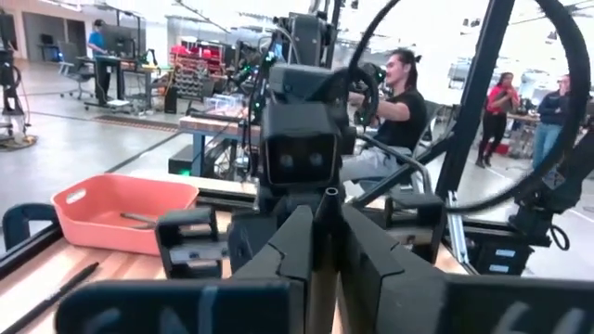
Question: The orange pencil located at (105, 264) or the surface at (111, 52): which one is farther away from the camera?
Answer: not found

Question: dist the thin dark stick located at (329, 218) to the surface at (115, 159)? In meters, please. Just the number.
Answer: 3.58

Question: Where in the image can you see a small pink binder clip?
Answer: no small pink binder clip in this image

